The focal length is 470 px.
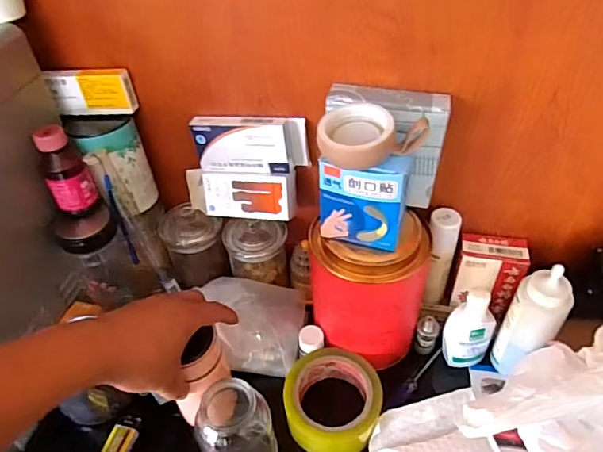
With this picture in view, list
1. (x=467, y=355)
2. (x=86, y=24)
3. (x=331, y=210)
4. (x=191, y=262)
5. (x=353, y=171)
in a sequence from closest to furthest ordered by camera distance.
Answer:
(x=353, y=171)
(x=331, y=210)
(x=86, y=24)
(x=467, y=355)
(x=191, y=262)

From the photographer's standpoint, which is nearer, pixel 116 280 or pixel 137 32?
pixel 137 32

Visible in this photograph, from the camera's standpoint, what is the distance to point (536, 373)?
18.01 inches

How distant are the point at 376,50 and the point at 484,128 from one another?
132 millimetres

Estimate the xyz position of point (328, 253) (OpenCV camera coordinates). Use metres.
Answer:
(0.027, 0.028, 0.486)

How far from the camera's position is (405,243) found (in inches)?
19.01

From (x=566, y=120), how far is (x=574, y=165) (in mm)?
54

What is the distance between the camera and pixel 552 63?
1.366 ft

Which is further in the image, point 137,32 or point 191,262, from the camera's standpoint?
point 191,262

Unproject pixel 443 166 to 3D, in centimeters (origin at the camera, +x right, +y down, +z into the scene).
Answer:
(15.0, -6.2, 50.1)

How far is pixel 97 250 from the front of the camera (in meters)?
0.536

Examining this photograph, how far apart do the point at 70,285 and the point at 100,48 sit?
0.900 ft

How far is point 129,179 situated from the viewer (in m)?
0.545

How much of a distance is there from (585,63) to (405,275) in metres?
0.249

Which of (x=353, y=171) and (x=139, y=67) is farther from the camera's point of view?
(x=139, y=67)

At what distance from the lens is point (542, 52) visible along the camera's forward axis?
413 millimetres

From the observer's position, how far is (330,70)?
1.528 ft

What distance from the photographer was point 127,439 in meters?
0.510

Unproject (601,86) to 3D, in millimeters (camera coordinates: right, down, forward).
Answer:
(265, -124, 421)

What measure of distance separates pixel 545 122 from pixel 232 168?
0.327m

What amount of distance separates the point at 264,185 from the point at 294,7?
7.43 inches

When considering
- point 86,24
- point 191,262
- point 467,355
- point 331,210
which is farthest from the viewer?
point 191,262

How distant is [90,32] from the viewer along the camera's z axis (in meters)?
0.500
